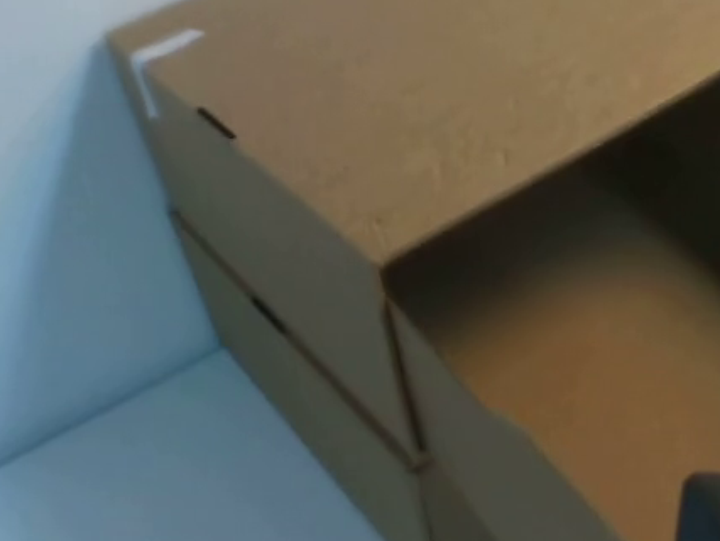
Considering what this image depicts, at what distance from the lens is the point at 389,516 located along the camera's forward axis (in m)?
0.48

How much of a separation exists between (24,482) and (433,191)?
1.115 feet

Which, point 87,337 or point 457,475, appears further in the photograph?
point 87,337

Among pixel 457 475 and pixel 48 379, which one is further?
pixel 48 379

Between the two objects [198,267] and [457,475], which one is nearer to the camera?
[457,475]

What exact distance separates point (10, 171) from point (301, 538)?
0.784 ft

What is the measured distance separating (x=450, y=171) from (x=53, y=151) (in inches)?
9.59

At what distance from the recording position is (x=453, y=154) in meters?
0.39

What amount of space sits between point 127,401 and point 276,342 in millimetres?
164

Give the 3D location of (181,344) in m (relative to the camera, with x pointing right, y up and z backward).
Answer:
(-0.112, -0.046, -0.641)

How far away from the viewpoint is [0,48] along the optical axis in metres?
0.50

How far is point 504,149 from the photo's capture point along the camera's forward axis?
0.39 metres

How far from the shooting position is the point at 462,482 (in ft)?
1.33

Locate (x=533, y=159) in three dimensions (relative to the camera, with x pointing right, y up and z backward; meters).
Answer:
(0.064, 0.041, -0.383)

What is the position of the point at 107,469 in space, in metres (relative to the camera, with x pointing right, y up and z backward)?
(-0.145, -0.114, -0.584)

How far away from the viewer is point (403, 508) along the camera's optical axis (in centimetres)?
45.5

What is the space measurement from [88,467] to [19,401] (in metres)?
0.06

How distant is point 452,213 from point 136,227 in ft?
0.88

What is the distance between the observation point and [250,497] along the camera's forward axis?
1.795 feet

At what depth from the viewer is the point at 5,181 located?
1.734 feet

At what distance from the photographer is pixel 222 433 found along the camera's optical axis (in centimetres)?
59.1
